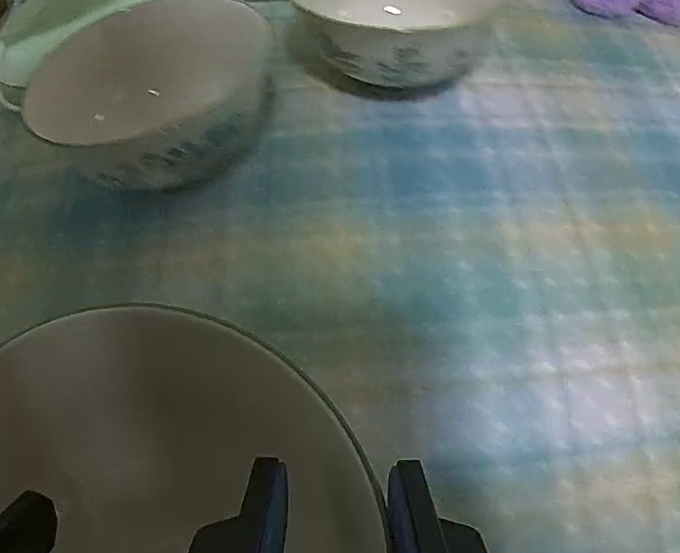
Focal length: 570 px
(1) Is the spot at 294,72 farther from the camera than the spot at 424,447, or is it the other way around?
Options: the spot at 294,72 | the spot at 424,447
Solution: the spot at 294,72
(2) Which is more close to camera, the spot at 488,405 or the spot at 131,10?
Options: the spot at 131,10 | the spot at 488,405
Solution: the spot at 488,405
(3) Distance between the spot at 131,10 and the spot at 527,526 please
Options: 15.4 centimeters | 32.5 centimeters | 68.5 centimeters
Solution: 32.5 centimeters
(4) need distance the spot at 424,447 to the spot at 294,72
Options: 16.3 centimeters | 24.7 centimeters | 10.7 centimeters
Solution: 24.7 centimeters
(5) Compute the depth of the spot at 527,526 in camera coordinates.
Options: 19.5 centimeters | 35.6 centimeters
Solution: 19.5 centimeters
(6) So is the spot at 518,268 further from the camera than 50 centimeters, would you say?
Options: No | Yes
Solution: No
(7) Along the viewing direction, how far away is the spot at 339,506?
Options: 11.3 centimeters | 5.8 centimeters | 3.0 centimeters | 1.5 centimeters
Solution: 11.3 centimeters
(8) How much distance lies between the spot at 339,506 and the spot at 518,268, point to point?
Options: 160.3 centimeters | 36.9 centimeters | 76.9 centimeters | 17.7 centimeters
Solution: 17.7 centimeters
